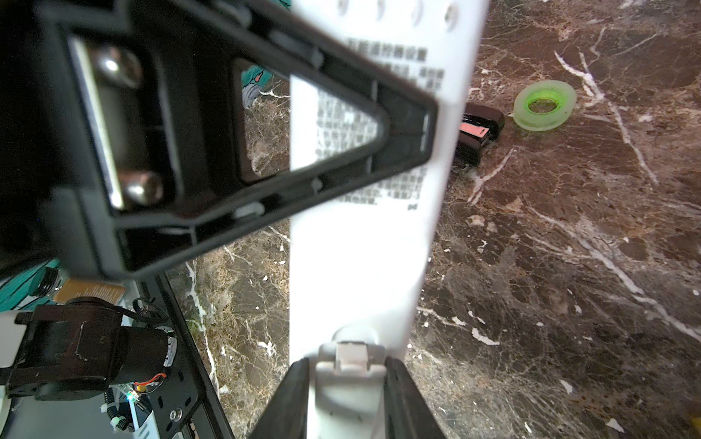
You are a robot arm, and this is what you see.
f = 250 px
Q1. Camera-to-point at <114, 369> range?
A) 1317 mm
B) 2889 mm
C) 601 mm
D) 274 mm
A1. D

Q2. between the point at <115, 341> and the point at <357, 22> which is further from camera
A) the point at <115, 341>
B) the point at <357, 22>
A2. A

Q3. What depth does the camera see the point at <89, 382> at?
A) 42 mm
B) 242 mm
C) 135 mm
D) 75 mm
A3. B

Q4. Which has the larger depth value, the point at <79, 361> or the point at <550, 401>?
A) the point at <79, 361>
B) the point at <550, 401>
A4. A

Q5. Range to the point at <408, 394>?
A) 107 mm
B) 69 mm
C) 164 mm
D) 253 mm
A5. B

